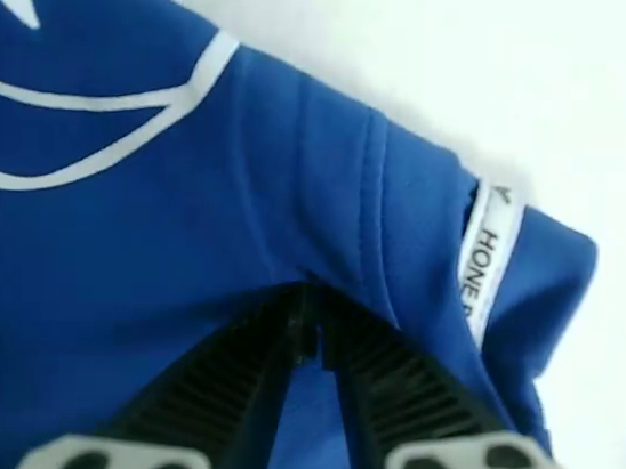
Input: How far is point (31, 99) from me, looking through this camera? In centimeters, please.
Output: 11.7
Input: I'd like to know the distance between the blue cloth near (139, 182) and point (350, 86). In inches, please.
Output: 2.1
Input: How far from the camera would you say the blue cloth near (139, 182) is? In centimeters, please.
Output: 12.0
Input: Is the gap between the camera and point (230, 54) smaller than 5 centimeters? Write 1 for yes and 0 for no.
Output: 0
